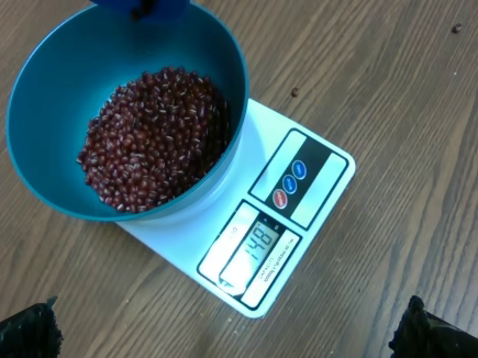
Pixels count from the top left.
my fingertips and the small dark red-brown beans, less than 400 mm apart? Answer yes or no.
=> Yes.
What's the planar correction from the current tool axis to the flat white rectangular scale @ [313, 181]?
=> Right 64 mm and down 41 mm.
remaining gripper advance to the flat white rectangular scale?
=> 191 mm.
